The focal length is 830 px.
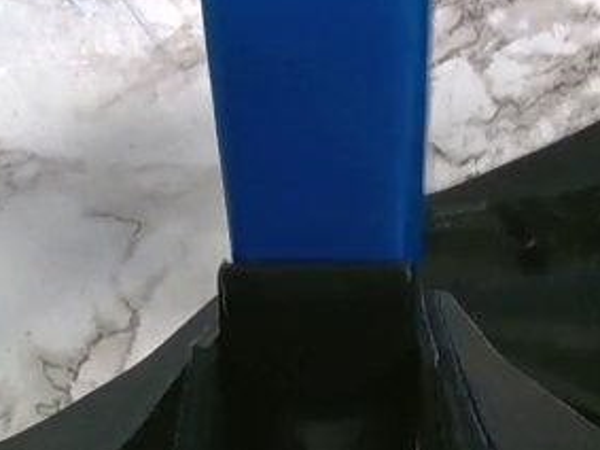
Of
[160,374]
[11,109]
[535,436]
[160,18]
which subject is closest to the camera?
[535,436]

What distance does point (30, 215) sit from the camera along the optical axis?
24.0cm

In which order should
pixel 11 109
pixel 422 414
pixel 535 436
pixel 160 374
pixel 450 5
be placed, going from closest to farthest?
pixel 535 436, pixel 160 374, pixel 422 414, pixel 11 109, pixel 450 5

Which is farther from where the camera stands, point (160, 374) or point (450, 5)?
point (450, 5)

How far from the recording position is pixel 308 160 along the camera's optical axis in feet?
0.353

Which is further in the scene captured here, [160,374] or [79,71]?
[79,71]

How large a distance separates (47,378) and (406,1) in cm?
18.3

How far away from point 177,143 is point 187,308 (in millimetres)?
52

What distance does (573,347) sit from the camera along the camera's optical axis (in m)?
0.158

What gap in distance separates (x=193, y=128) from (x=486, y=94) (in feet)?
0.423

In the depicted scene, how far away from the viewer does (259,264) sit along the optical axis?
0.115 m

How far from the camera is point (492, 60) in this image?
1.089ft

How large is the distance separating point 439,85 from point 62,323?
6.44 inches

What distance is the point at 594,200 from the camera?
0.517 ft

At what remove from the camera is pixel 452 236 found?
0.174 meters

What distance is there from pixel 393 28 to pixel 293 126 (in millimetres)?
18

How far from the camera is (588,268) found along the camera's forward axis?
0.154 m

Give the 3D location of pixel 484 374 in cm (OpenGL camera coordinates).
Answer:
(2.2, -1.8, -10.0)

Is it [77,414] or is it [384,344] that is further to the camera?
[384,344]

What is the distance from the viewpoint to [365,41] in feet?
0.326

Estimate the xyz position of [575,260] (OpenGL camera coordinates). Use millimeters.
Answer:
(59, -8, -175)

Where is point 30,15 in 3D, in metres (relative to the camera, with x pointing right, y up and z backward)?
(-0.075, 0.059, -0.239)

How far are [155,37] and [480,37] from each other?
137mm
